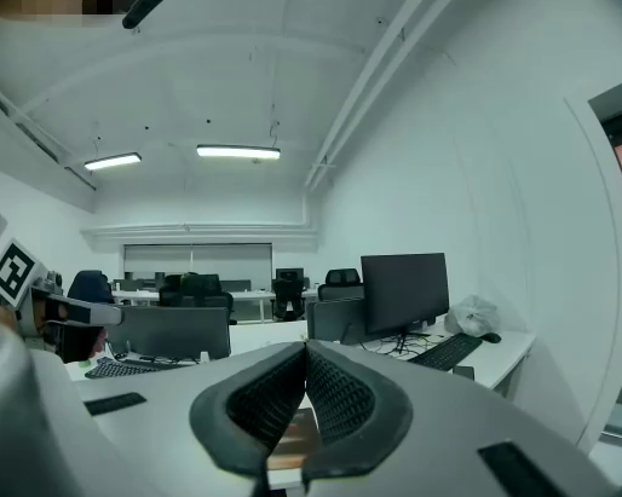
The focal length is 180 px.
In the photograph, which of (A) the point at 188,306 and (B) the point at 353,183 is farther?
(B) the point at 353,183

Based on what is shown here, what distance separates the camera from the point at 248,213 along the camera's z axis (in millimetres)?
3692

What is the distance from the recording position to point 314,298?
12.132 feet

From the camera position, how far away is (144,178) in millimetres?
3136

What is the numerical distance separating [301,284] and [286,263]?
106.7 cm

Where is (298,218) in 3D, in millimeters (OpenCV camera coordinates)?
(-278, -665, 3951)

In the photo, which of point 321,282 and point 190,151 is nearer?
point 190,151

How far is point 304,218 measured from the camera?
3.472m

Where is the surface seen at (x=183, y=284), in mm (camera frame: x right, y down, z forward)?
(-1032, 294, 1282)

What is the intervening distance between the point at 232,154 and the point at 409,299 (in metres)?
2.664

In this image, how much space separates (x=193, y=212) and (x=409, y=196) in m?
3.875

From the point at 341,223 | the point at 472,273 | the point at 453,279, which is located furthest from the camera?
the point at 341,223

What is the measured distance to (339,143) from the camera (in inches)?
88.48

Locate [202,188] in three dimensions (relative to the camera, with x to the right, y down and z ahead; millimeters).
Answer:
(-2326, -1309, 3479)

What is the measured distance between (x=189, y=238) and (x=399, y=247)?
12.955 feet

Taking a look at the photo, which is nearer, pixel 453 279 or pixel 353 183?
pixel 453 279

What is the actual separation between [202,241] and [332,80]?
370.9 centimetres

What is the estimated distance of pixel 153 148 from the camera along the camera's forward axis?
2341 mm

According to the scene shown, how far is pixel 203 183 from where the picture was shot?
3.493 meters

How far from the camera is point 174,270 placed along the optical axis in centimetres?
343.0

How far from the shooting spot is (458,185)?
3.447 ft

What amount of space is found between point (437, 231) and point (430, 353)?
978 millimetres

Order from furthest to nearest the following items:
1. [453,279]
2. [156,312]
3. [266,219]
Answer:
[266,219] > [453,279] > [156,312]
